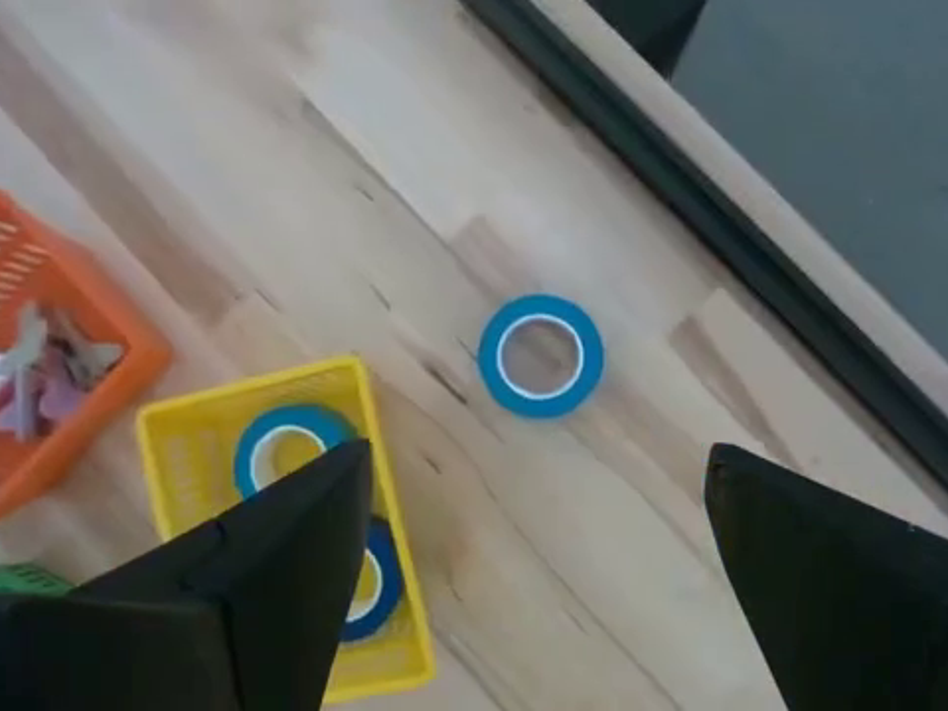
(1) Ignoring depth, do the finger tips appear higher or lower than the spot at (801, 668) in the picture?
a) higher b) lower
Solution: a)
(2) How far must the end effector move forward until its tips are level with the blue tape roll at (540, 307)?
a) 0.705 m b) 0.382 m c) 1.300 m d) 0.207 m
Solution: d)
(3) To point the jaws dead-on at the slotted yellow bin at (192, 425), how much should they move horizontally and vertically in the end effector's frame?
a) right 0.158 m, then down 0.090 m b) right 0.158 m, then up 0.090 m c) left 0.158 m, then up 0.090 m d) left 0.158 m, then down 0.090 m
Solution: d)
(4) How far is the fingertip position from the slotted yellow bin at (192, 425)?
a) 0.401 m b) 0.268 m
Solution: b)
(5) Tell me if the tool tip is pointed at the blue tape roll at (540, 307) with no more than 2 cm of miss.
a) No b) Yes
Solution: a)
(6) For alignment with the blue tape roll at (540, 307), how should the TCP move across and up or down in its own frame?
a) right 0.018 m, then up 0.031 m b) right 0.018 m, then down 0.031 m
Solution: b)
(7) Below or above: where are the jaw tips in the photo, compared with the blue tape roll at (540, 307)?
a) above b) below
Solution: b)
